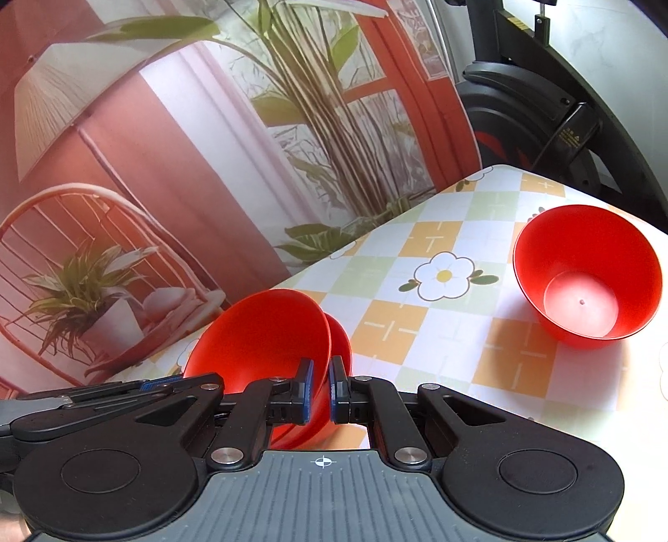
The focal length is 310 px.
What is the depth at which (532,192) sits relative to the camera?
0.890 feet

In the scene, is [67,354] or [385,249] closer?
[385,249]

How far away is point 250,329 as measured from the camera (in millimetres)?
209

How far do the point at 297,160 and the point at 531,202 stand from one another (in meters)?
0.313

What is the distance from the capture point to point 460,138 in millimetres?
440

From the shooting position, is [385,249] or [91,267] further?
[91,267]

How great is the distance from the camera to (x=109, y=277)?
16.70 inches

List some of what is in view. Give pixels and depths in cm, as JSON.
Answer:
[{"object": "flowered tablecloth", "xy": [439, 334], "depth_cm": 23.2}]

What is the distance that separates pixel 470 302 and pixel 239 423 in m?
0.219

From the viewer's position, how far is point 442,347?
0.222 metres

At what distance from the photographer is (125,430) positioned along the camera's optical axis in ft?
0.188

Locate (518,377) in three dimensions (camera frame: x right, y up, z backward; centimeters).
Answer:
(13.6, -5.9, -17.7)

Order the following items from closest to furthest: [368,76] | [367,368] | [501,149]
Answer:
[367,368] → [368,76] → [501,149]

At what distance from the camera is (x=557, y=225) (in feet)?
0.607

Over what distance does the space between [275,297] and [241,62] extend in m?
0.333

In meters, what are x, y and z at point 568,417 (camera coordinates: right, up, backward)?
(0.159, -0.081, -0.141)

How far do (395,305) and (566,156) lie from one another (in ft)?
1.308

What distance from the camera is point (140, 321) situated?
490mm
